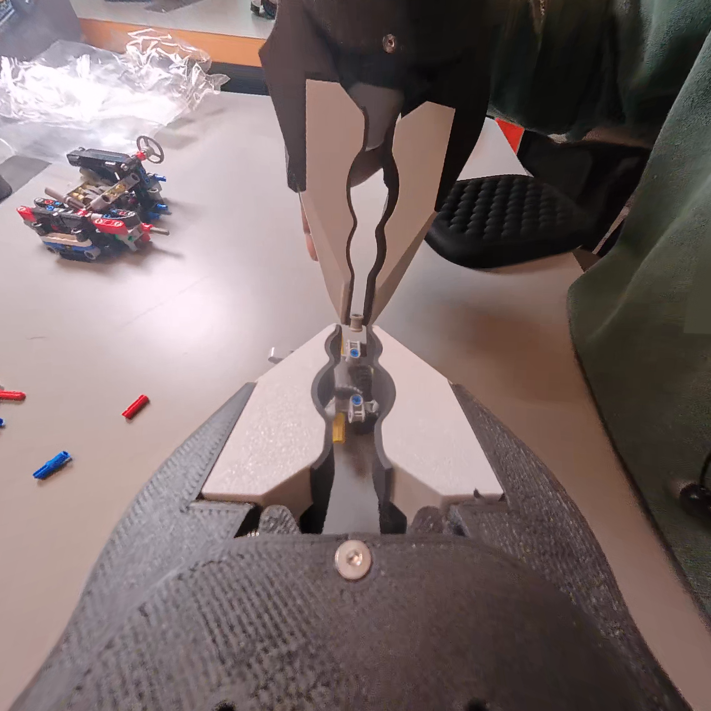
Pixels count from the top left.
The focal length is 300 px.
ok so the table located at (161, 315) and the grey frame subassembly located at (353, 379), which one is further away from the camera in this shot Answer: the table
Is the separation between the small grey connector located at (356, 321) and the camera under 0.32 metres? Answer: yes
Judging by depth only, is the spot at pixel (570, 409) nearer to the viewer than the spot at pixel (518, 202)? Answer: yes
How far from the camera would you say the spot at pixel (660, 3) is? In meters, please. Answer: roughly 0.195 metres
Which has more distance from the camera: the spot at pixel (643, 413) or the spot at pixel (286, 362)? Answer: the spot at pixel (643, 413)
